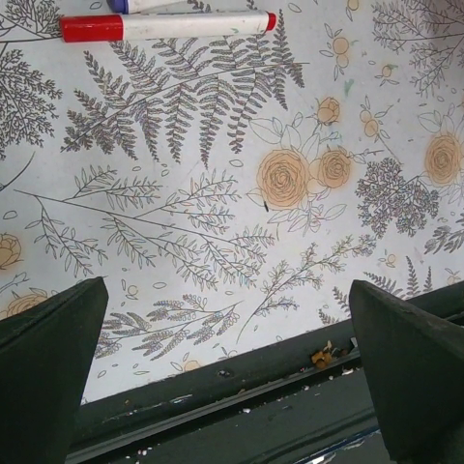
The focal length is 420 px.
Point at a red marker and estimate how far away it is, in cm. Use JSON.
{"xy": [108, 28], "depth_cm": 21.4}
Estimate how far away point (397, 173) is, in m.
0.315
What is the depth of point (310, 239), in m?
0.293
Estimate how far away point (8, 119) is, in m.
0.211
